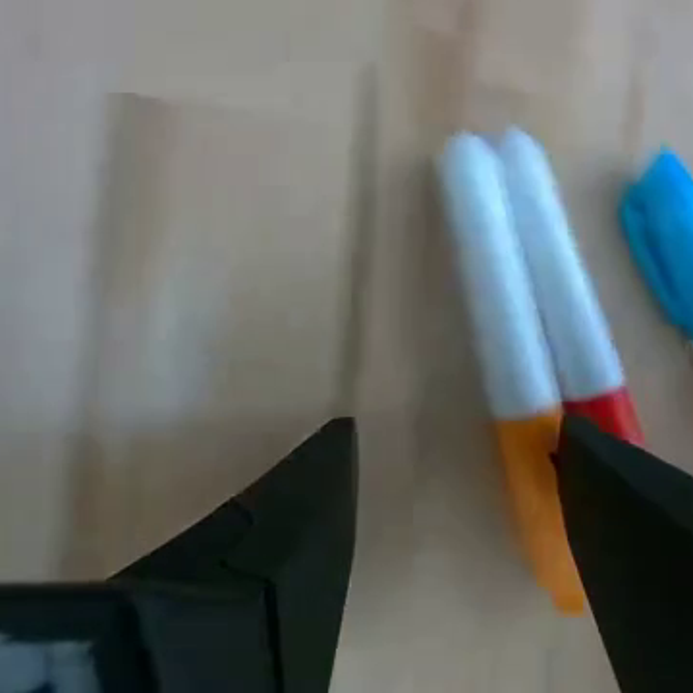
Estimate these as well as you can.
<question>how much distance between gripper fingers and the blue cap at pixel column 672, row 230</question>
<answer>Approximately 2.3 in.</answer>
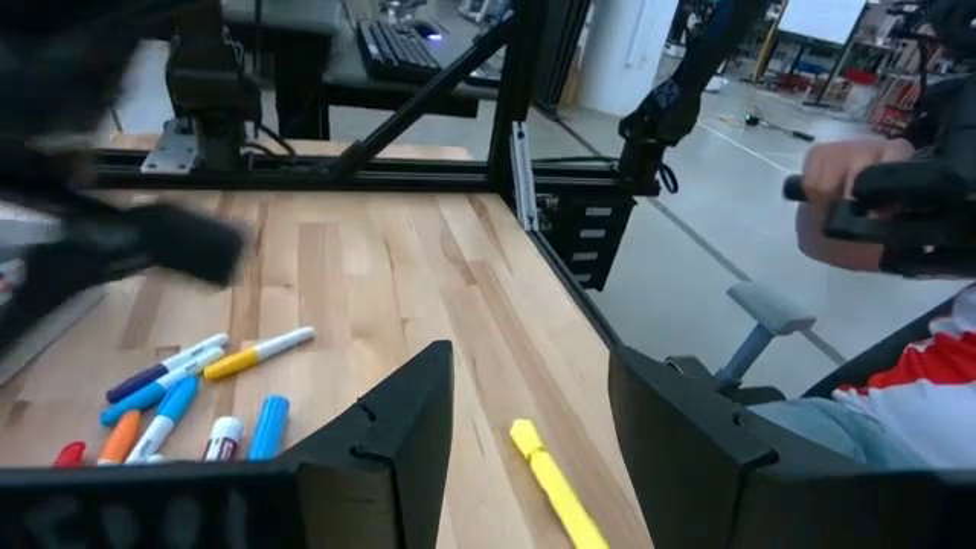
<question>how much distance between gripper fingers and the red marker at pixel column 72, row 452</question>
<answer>Approximately 13.7 in.</answer>
